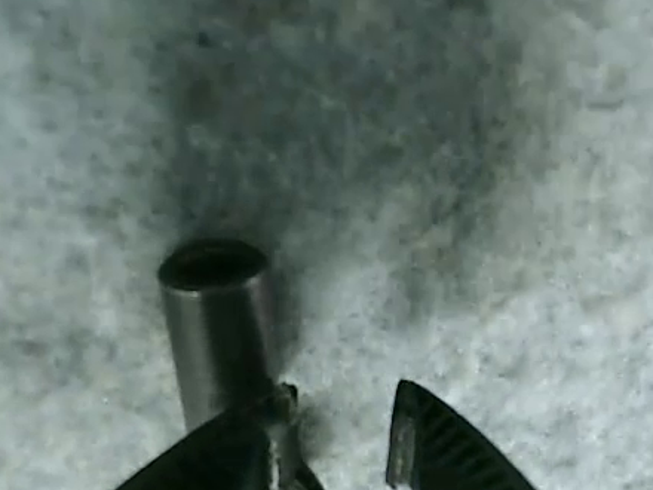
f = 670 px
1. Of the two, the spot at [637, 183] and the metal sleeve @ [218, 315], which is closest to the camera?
The metal sleeve @ [218, 315].
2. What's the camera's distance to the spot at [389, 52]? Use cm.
Approximately 13.0 centimetres.
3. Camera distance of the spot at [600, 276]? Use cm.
Approximately 16.6 centimetres.
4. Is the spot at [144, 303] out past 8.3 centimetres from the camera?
Yes.
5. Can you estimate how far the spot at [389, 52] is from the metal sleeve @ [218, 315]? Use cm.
Approximately 6.0 centimetres.
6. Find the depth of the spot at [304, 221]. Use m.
Approximately 0.137 metres.
